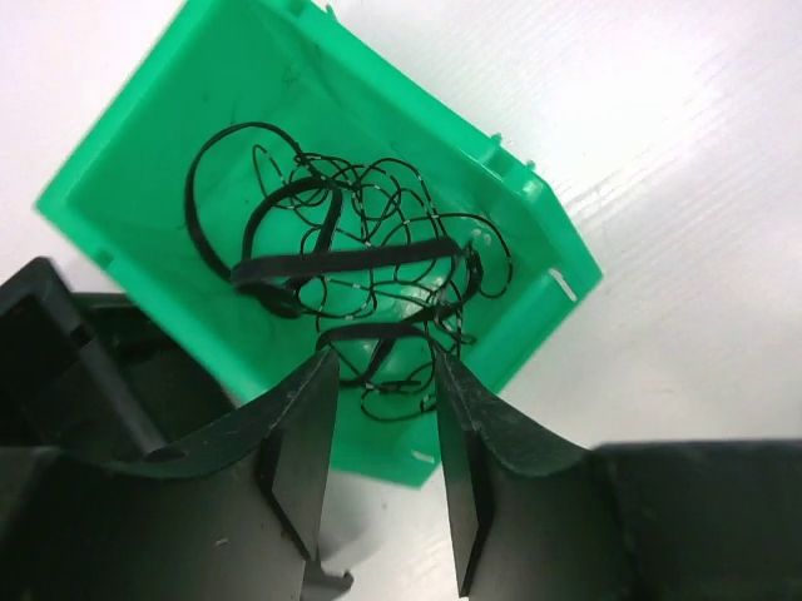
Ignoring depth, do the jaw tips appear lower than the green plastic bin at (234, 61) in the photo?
yes
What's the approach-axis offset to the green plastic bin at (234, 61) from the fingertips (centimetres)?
11.3 centimetres
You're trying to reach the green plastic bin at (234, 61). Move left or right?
left
